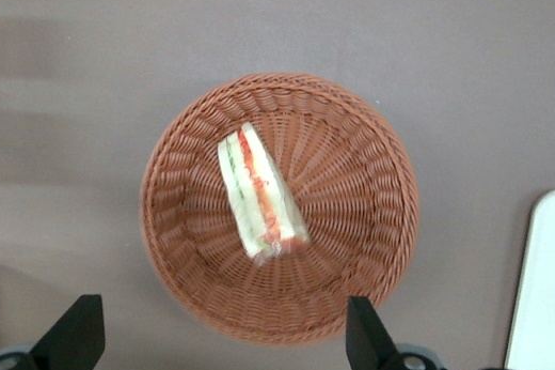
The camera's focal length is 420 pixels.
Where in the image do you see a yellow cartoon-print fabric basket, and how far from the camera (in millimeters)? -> I'd need a view that shows the yellow cartoon-print fabric basket, and this one doesn't.
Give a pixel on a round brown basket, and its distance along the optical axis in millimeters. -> column 358, row 212, 475 mm
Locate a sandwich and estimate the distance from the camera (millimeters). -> column 258, row 194, 389 mm
